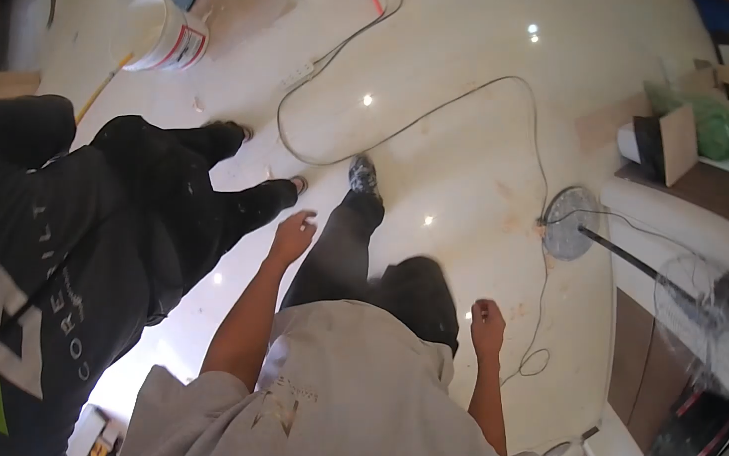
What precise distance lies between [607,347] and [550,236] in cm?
136.4

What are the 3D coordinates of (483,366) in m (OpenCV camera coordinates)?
(0.241, 0.276, 0.539)

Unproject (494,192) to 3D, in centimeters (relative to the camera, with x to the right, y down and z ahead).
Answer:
(58.9, -16.9, 129.9)

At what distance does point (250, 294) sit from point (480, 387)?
46.1 cm

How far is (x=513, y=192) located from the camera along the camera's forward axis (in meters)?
1.299

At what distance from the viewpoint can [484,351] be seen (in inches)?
21.90

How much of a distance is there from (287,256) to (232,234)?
0.996 feet

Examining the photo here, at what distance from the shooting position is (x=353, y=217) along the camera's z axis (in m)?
0.863

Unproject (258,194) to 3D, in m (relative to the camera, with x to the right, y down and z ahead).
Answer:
(-0.323, -0.107, 0.887)

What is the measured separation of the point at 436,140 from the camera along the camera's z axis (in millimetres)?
1248

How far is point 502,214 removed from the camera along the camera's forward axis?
1322mm

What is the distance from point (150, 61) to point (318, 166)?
33.06 inches

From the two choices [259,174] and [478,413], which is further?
[259,174]

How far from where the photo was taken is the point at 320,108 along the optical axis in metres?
1.185

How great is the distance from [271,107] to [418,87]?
0.619 meters

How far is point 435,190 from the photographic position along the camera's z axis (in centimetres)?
128.9

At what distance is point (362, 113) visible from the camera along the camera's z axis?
1.215 m

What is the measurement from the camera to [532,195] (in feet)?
4.268

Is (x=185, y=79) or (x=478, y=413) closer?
(x=478, y=413)

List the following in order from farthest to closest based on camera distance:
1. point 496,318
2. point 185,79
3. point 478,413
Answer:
point 185,79 > point 496,318 > point 478,413

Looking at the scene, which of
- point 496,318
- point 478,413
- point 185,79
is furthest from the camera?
point 185,79

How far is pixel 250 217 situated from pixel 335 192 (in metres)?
0.496
